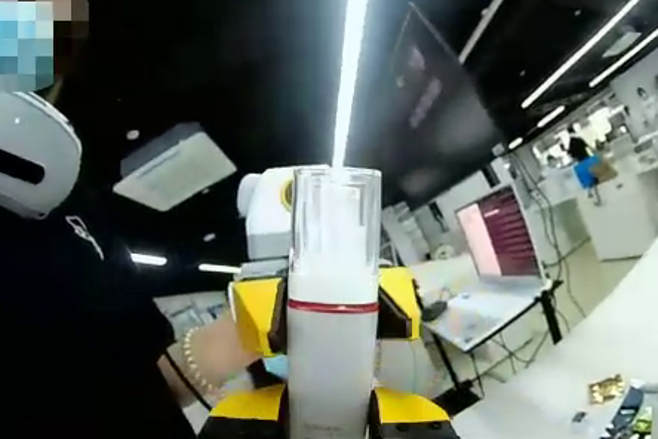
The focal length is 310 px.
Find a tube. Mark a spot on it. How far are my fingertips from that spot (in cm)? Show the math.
Where the fingertips would meet: pixel (356, 371), depth ≈ 12.8 cm
Tube: pixel (335, 218), depth ≈ 9.5 cm
Ahead = object depth - fingertip depth = 9.5 - 12.8 = -3.3 cm
Right of the fingertips ≈ -1.0 cm
Down from the fingertips ≈ -6.3 cm
Straight-line distance = sqrt(ahead^2 + right^2 + down^2) = sqrt((-3.3)^2 + (-1.0)^2 + (-6.3)^2) = 7.2 cm
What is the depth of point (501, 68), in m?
3.476
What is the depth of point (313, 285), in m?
0.095
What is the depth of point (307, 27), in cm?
203.8
